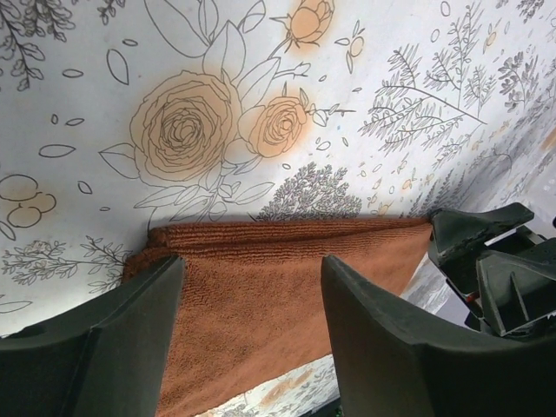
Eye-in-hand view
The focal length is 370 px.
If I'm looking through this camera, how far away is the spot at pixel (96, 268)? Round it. 13 centimetres or so.
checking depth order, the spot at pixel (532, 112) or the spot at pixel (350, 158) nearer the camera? Pretty sure it's the spot at pixel (350, 158).
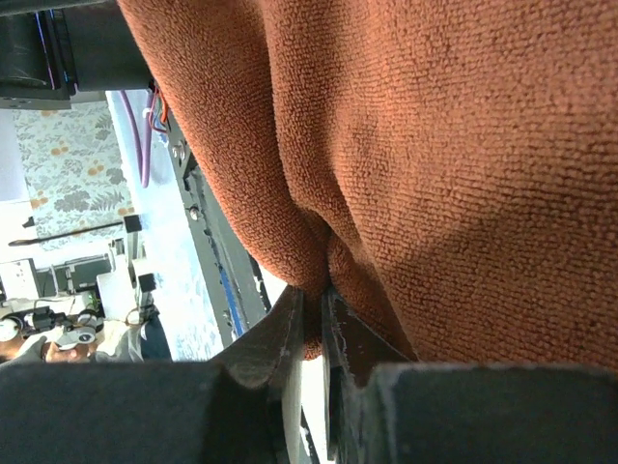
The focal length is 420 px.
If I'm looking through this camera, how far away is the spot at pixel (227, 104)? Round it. 12 centimetres or so.
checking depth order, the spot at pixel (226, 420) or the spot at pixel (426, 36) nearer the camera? Pretty sure it's the spot at pixel (226, 420).
